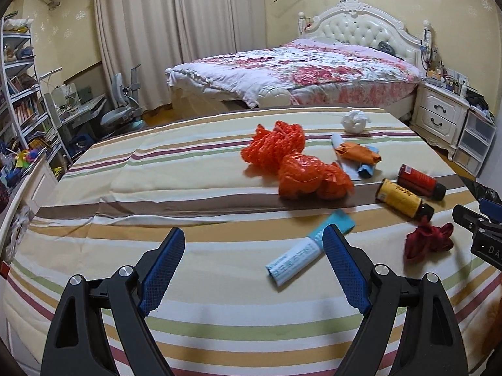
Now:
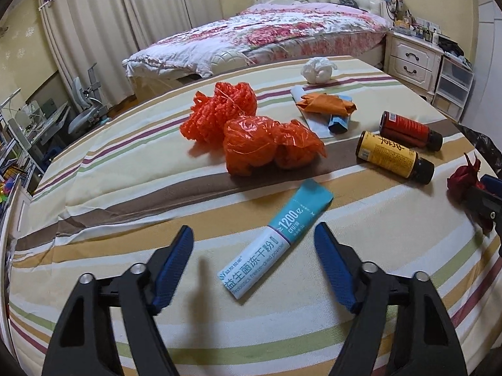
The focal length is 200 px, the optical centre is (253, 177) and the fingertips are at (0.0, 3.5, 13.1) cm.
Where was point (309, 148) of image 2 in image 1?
[343, 186]
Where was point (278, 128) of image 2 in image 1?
[324, 167]
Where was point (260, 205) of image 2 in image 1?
[301, 222]
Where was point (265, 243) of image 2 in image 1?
[304, 248]
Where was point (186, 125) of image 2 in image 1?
[247, 150]
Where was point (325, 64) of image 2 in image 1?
[361, 117]
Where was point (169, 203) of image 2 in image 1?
[225, 209]
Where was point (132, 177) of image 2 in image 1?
[186, 182]
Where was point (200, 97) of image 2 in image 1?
[261, 129]
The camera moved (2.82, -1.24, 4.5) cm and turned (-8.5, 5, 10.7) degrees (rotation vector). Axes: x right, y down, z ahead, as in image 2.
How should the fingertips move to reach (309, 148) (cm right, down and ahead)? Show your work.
Match in image 1: (343, 186)
Lens distortion: too large to triangulate
Depth by eye ≈ 13.8 cm
Right of the camera = (x − centre x) × depth / focal length = (309 − 253) × 13.8 / 200 = 3.9 cm
Down from the camera = (y − centre y) × depth / focal length = (148 − 177) × 13.8 / 200 = -2.0 cm
From the fingertips = (right, down, depth) − fingertips = (3.9, -2.0, 13.8) − (0.0, 3.5, 13.1) = (3.9, -5.5, 0.7) cm
If I closed now, would that point be between the fingertips? no
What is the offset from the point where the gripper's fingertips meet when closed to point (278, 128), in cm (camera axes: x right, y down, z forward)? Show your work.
Match in image 1: (324, 167)
Lens distortion: too large to triangulate
Depth by eye ≈ 13.7 cm
Right of the camera ≈ 1.8 cm
Down from the camera ≈ -3.5 cm
From the fingertips = (right, down, depth) − fingertips = (1.8, -3.5, 13.7) − (0.0, 3.5, 13.1) = (1.8, -7.0, 0.6) cm
If I closed now, would that point be between the fingertips? no
